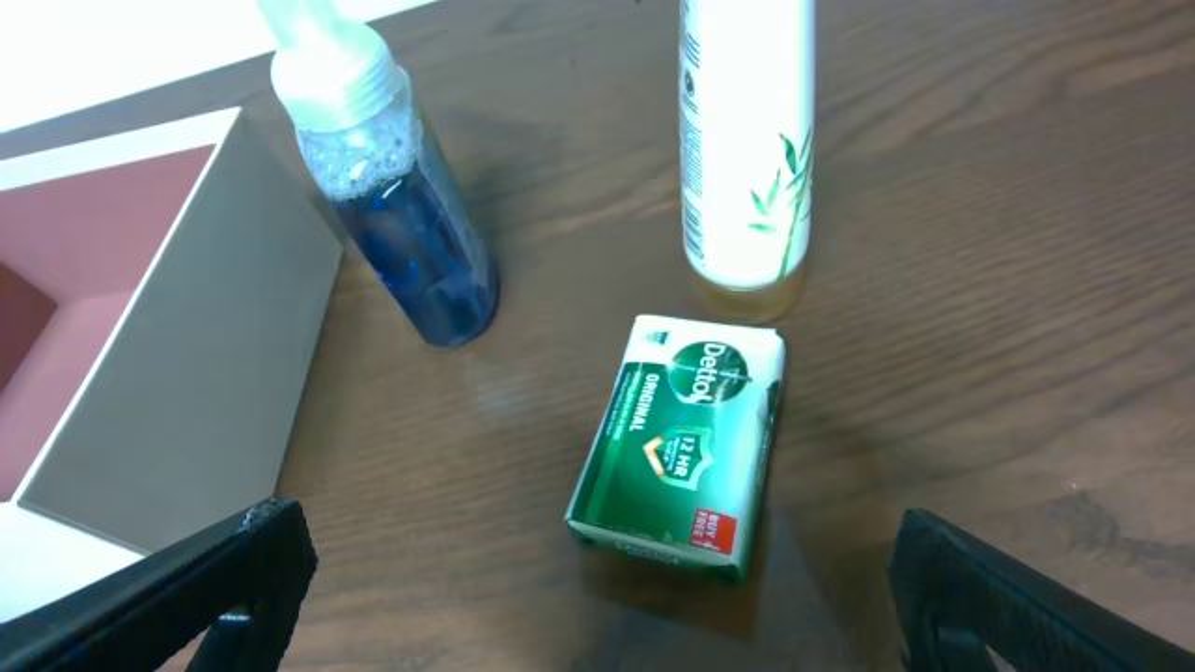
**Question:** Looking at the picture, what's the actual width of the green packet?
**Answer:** 2.2 in

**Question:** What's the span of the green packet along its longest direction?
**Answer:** 3.4 in

